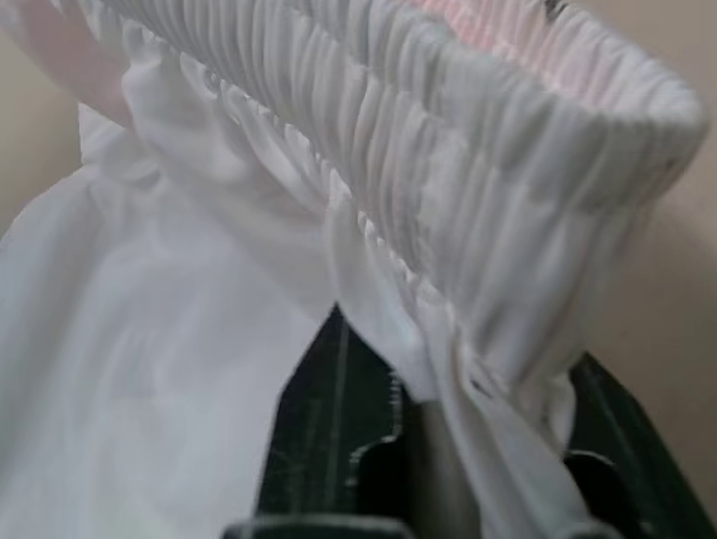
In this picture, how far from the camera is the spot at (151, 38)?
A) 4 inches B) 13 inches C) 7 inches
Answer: A) 4 inches
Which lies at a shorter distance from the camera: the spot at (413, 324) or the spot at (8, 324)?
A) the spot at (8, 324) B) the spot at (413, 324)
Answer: B) the spot at (413, 324)
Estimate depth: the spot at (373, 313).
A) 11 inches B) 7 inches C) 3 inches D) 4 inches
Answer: C) 3 inches
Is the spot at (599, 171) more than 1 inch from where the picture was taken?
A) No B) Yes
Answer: B) Yes
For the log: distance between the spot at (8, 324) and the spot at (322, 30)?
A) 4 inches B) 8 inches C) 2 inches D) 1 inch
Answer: B) 8 inches
